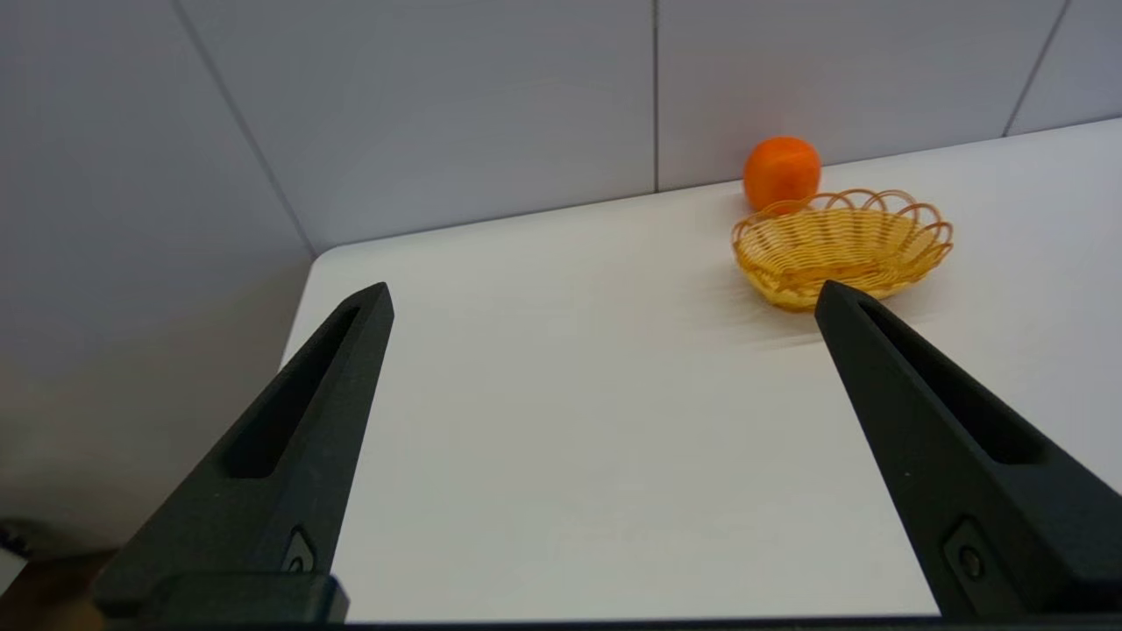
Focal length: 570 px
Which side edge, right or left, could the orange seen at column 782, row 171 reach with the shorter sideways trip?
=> right
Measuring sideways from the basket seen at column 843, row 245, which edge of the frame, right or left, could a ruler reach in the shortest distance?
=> right
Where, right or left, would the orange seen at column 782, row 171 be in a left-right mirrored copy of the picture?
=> left
